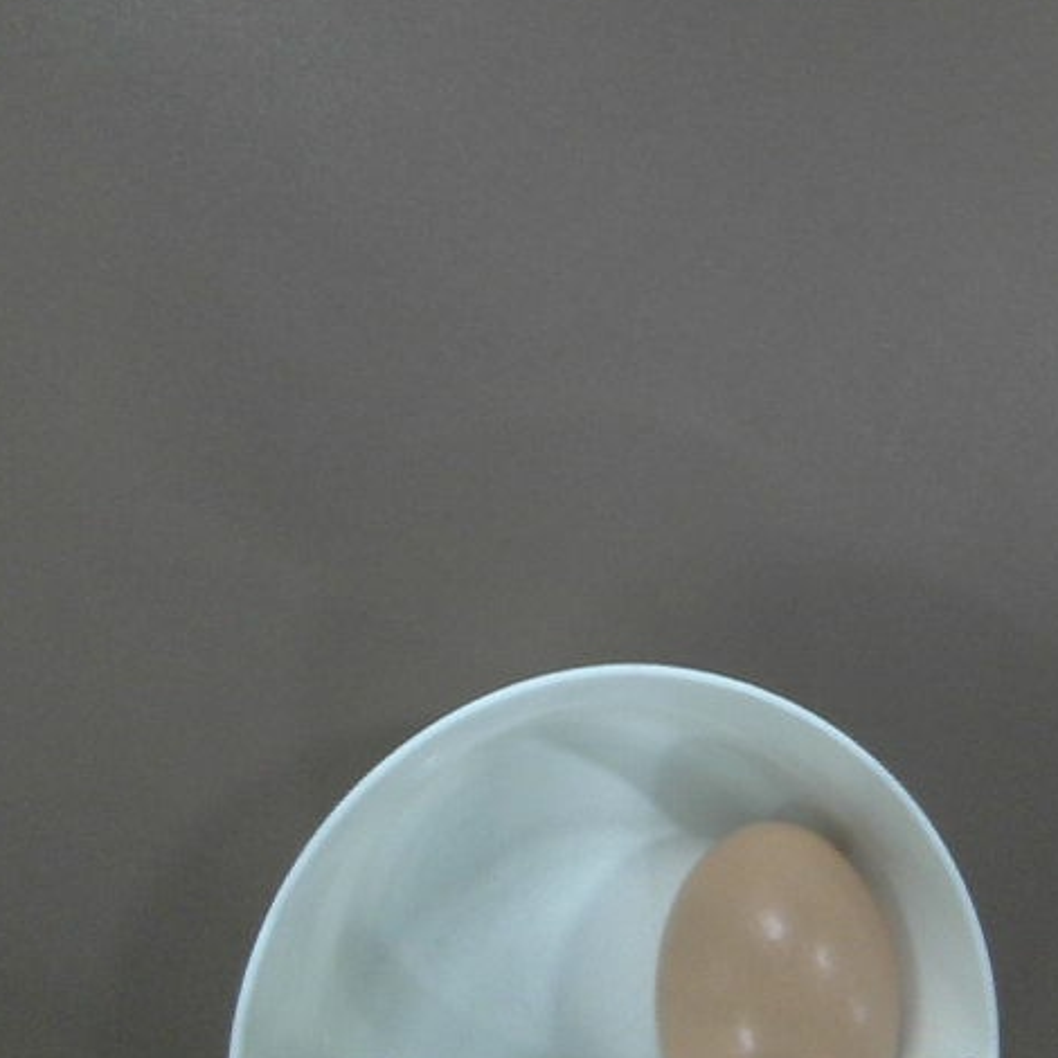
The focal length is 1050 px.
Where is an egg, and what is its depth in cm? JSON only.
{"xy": [779, 957], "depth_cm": 17.9}
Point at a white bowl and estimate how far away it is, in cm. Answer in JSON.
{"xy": [471, 912], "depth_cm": 20.7}
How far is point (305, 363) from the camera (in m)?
0.214
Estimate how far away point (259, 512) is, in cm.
21.0
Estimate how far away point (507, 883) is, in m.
0.208
